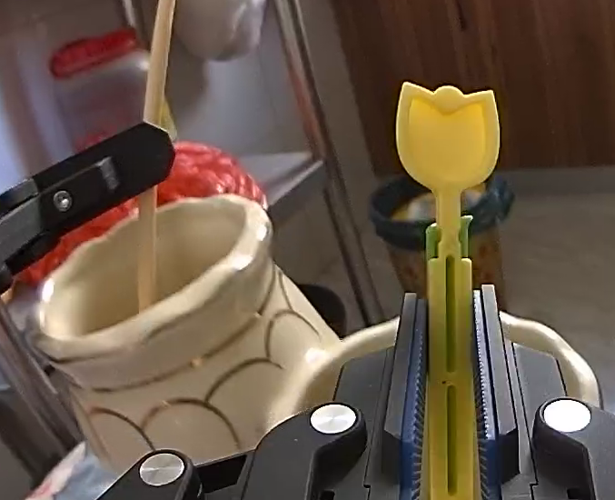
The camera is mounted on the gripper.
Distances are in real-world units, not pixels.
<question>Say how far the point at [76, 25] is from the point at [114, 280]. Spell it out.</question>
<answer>Eighty-three centimetres</answer>
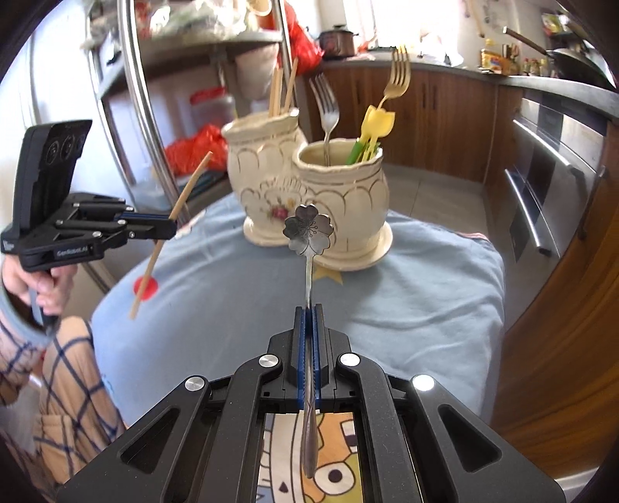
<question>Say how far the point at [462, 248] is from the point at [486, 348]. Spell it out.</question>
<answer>Twelve centimetres</answer>
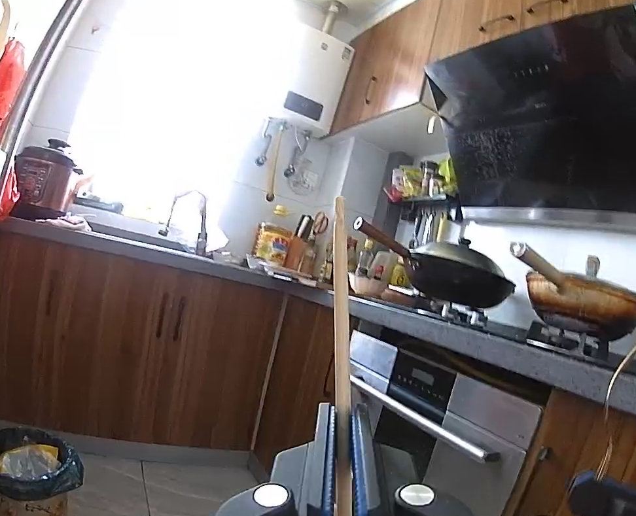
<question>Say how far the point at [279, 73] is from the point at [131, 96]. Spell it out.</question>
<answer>Seventy-two centimetres</answer>
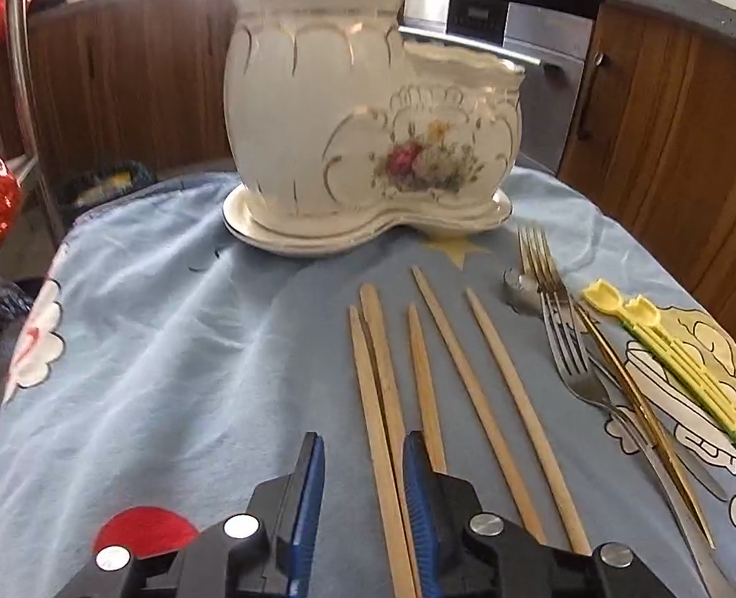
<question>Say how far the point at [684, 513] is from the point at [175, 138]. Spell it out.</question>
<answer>One hundred fifty-eight centimetres</answer>
